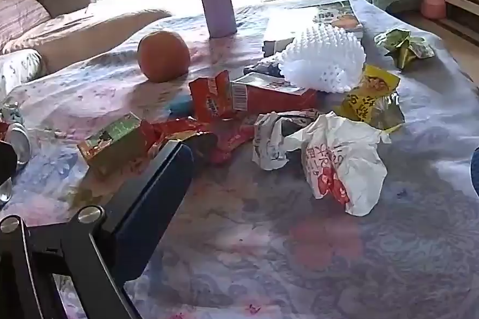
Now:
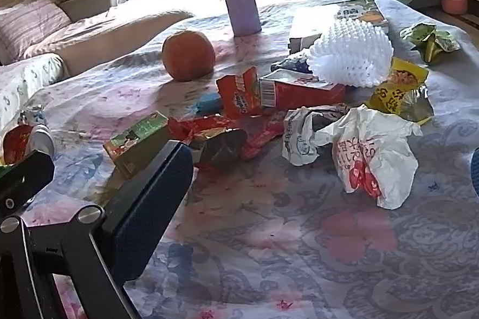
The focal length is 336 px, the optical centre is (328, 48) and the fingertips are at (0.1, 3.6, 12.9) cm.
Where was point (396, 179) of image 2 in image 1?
[364, 186]
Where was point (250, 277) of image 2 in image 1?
[219, 281]
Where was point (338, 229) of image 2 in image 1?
[306, 236]
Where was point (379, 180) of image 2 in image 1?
[347, 186]
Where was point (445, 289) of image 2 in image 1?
[412, 297]
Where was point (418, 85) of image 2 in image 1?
[389, 92]
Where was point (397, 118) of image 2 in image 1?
[366, 126]
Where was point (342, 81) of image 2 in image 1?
[313, 86]
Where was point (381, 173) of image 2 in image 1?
[349, 180]
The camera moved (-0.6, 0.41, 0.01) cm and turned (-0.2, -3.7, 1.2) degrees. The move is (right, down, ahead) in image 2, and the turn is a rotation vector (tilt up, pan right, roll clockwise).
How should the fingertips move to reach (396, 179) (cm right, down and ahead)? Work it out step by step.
Same point in image 1: (364, 186)
Lens distortion: too large to triangulate
Depth by eye ~ 21.5 cm
Right of the camera ~ 4.7 cm
Down from the camera ~ 9.1 cm
From the fingertips = (right, down, depth) - fingertips = (4.7, 9.1, 21.5) - (0.1, 3.6, 12.9) = (4.6, 5.5, 8.6) cm
Between the fingers? no
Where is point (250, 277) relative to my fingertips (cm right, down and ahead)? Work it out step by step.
Same point in image 1: (219, 281)
Lens distortion: too large to triangulate
Depth by eye ~ 17.0 cm
Right of the camera ~ -4.9 cm
Down from the camera ~ 14.4 cm
From the fingertips = (right, down, depth) - fingertips = (-4.9, 14.4, 17.0) - (0.1, 3.6, 12.9) = (-5.0, 10.8, 4.1) cm
Between the fingers? no
